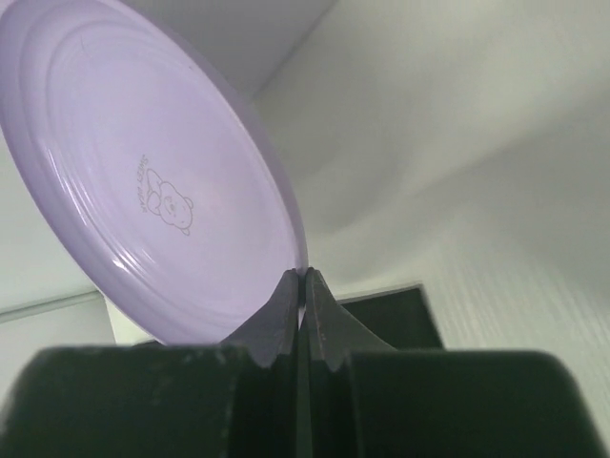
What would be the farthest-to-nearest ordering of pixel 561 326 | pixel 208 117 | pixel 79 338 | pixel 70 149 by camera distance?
pixel 79 338
pixel 70 149
pixel 561 326
pixel 208 117

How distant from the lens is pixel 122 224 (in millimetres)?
234

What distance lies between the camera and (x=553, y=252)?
0.578ft

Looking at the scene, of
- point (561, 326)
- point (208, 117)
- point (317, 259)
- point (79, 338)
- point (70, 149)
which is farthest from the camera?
point (79, 338)

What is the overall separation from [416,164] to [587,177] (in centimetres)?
8.4

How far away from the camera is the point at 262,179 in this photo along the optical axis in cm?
15.5

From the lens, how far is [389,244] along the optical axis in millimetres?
244

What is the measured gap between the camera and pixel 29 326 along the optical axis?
86.9cm

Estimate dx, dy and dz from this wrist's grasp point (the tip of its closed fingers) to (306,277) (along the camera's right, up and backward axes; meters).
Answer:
(0.001, 0.002, 0.017)

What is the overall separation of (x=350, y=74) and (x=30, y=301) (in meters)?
0.930

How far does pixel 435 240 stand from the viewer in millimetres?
219

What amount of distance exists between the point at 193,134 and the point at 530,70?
162 mm

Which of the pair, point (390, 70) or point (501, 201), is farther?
point (390, 70)

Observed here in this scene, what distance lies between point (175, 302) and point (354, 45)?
8.12 inches

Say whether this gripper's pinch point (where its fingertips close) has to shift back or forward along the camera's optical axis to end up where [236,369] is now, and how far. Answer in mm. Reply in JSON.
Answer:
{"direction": "back", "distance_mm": 114}

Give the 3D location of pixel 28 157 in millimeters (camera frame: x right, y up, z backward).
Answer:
(-162, 44, -214)

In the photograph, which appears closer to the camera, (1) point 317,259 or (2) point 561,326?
(2) point 561,326

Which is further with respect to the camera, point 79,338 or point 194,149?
point 79,338

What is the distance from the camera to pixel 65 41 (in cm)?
16.3

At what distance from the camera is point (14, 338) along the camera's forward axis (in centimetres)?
84.7

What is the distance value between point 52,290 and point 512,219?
937 mm

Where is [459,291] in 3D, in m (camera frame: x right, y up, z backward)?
(0.088, -0.033, -0.213)

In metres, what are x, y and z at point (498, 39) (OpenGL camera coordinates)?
(0.096, 0.098, -0.185)

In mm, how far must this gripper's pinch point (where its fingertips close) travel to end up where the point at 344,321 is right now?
59

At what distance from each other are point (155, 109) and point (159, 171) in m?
0.035

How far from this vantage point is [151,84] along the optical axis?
0.525ft

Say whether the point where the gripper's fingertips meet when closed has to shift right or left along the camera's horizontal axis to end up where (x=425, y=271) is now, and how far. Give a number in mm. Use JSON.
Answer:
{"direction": "right", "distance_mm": 74}
